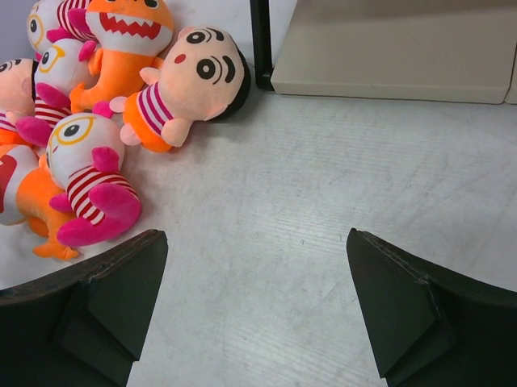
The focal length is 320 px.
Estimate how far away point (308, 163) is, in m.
0.35
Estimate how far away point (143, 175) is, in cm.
45.1
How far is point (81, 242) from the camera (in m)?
0.39
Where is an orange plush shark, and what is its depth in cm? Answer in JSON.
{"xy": [133, 30], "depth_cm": 45.2}
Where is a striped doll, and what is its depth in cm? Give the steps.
Pixel: (61, 70)
Opposite edges: (36, 145), (79, 42)
Size in the image = sqrt((79 - 36)^2 + (145 - 42)^2) = 112 px
Physical size ≈ 17.3 cm
Depth = focal length * physical size / size in the image = 320 * 17.3 / 112 = 49.4 cm
